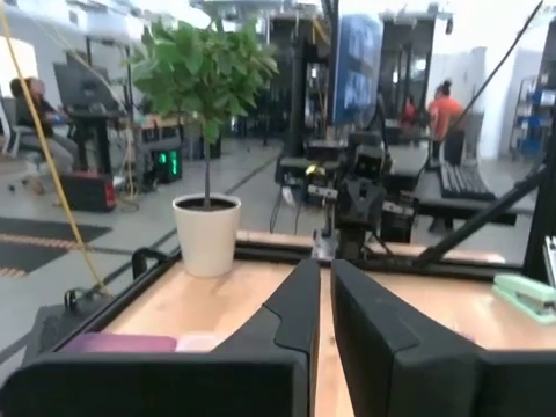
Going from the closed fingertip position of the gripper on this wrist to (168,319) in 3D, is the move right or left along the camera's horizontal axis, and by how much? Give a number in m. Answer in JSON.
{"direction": "left", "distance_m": 0.184}

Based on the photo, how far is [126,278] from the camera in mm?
2587

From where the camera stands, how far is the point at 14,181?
501.6cm

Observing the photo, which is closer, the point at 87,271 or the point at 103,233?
the point at 87,271

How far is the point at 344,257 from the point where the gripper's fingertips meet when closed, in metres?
0.682

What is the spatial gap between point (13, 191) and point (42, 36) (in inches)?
87.29

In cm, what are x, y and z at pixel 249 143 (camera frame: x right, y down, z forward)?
(-41.2, -96.2, 556.4)

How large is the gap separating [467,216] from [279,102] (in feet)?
14.806

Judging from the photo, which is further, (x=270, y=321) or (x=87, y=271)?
(x=87, y=271)

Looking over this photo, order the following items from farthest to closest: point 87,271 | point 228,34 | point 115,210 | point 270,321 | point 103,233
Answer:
point 115,210
point 103,233
point 87,271
point 228,34
point 270,321

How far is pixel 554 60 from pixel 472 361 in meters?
6.057

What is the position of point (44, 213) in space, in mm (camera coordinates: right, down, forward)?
(-2366, 54, 3867)

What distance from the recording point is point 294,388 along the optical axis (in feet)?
0.119

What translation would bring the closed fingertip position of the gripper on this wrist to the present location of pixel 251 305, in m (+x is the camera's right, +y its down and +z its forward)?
(-0.057, 0.143, 0.523)

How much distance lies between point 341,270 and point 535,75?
598.3 centimetres

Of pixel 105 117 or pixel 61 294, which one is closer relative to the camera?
pixel 61 294

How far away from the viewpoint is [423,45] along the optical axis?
14.376 feet

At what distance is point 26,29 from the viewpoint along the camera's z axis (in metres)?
5.115

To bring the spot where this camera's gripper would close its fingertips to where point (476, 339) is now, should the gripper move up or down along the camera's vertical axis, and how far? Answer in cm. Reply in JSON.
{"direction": "down", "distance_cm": 17.6}

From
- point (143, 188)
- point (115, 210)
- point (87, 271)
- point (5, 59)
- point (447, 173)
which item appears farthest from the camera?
point (5, 59)

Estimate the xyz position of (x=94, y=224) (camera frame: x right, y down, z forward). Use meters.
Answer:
(-1.743, 0.150, 3.618)

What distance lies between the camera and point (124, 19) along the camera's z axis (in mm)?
5253

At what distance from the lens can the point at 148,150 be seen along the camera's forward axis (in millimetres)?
4847

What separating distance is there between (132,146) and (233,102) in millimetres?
4402

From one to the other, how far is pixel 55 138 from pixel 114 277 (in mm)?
2590

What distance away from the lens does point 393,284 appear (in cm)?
71.1

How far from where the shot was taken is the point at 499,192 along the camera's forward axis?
3.522 ft
